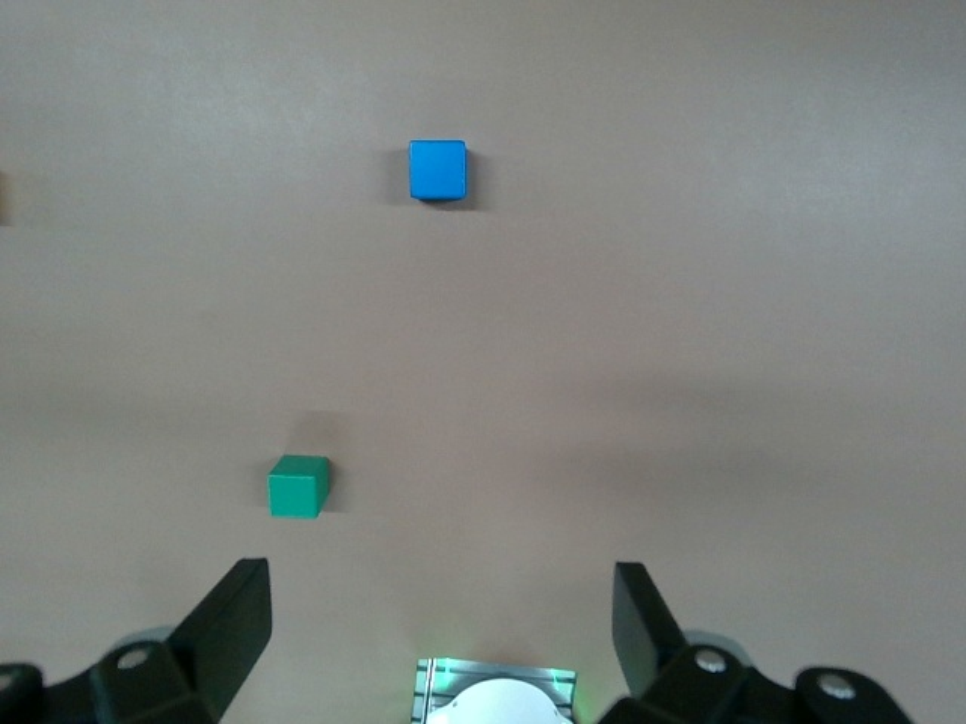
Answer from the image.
**Question:** Checking: how far is the blue block at <438, 162> from my camera right now?
**Answer:** 518 millimetres

**Question:** would the green cube at <299, 475> be more than 30 millimetres across
**Answer:** Yep

**Question:** open gripper how much for the blue block at <438, 162>?
**Answer:** 48 millimetres

